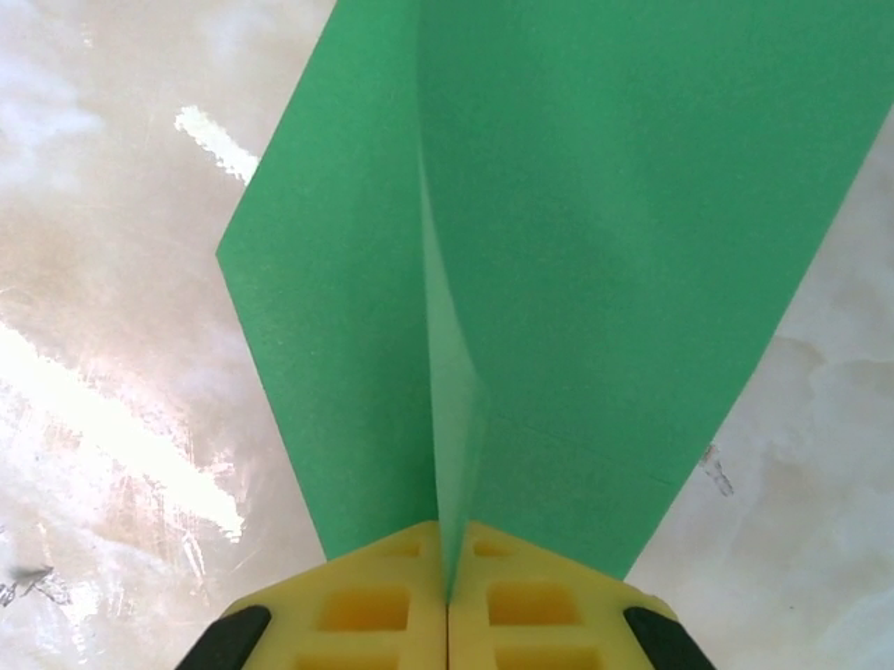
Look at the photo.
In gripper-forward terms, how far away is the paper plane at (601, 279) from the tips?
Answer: 1.1 inches.
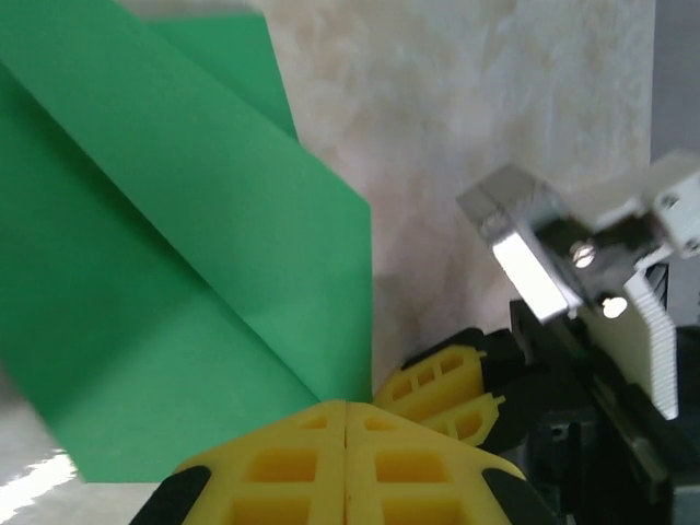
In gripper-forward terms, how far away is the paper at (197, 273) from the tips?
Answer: 1.5 inches.
